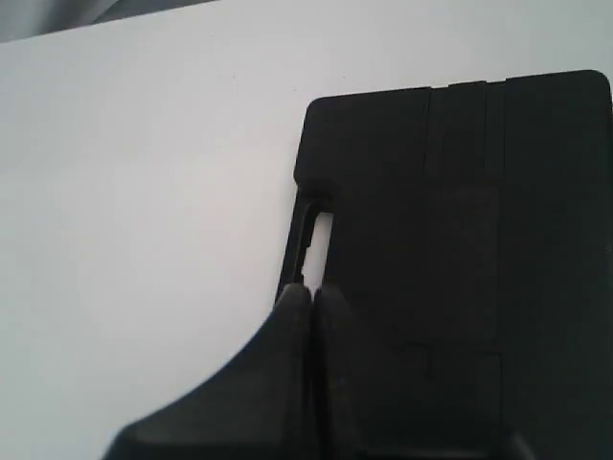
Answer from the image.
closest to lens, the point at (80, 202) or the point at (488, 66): The point at (488, 66)
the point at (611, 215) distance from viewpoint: 27 cm
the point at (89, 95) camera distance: 59 cm
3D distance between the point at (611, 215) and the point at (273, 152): 28 cm
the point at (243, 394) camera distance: 7 cm
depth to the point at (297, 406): 6 cm
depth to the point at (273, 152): 45 cm
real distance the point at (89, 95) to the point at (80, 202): 16 cm
